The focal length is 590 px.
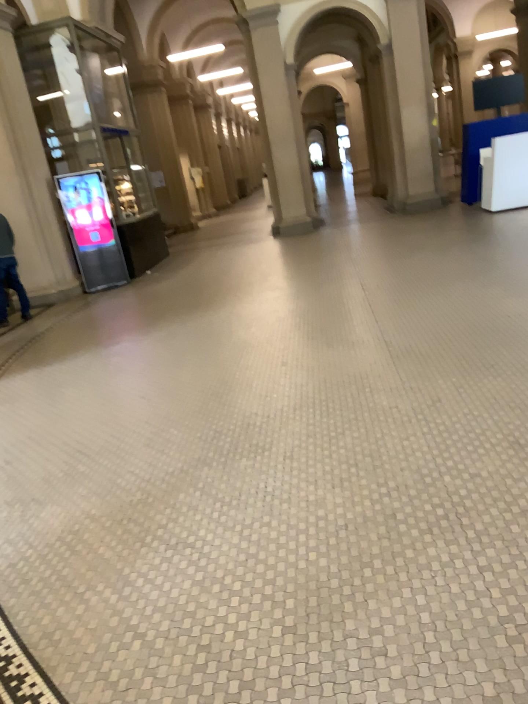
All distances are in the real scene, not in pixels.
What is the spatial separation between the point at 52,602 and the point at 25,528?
670 mm

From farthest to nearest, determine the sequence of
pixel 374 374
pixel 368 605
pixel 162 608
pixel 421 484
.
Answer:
pixel 374 374 → pixel 421 484 → pixel 162 608 → pixel 368 605

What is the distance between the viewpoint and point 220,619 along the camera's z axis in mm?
1997

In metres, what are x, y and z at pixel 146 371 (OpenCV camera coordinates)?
(-0.97, 0.17, 4.79)

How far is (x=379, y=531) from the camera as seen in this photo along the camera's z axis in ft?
7.50

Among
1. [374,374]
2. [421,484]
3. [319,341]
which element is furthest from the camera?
[319,341]

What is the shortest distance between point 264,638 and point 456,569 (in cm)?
69

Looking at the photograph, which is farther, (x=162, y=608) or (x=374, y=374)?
(x=374, y=374)

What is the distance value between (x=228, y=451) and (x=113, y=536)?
0.81 m

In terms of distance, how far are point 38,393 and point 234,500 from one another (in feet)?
8.84

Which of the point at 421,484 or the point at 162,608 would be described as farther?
the point at 421,484

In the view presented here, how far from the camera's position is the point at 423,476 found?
2.60 meters

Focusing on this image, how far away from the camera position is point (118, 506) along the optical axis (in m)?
2.83

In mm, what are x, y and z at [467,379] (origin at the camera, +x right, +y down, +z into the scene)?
(1211, 177, 3514)

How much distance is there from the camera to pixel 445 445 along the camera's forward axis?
9.25 feet

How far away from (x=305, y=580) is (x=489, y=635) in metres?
0.64

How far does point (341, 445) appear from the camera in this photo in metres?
3.01

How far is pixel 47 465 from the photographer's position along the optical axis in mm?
3453

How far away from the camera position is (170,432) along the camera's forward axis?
357cm

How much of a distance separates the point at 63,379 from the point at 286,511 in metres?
3.07

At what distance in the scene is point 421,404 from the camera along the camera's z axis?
3.30 metres

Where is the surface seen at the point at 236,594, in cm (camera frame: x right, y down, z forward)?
(-10, 87, 210)
